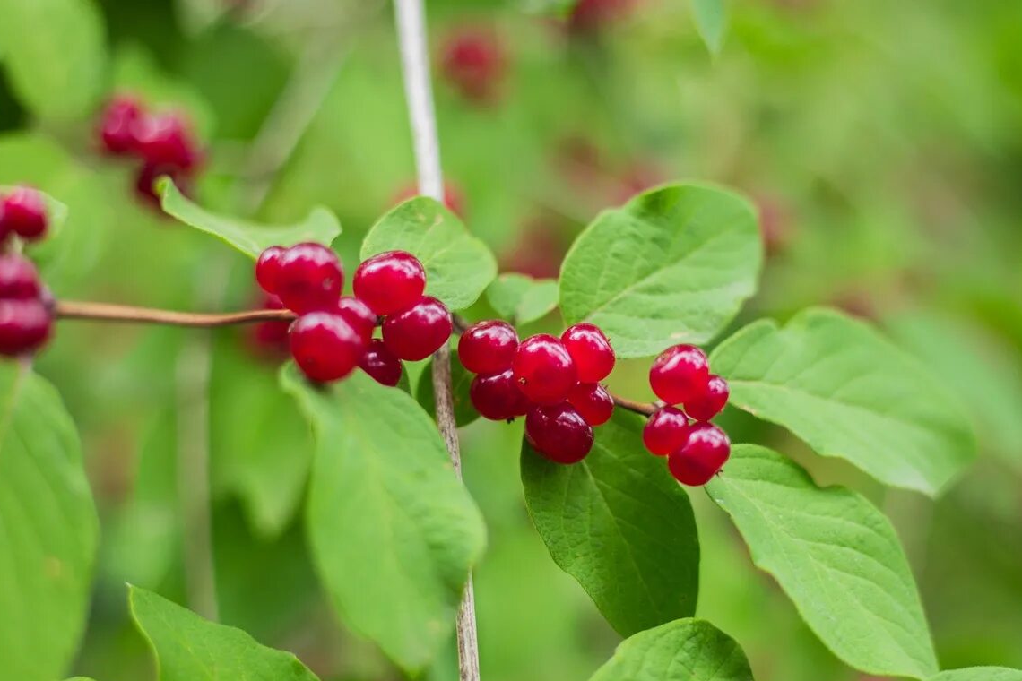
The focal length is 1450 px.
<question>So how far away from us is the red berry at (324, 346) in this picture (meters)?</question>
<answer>0.155 meters</answer>
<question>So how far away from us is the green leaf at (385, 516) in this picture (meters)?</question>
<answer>0.149 meters</answer>
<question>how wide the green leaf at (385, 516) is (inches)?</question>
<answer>0.7 inches</answer>
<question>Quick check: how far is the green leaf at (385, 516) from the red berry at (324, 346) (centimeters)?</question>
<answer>2.0 centimeters</answer>
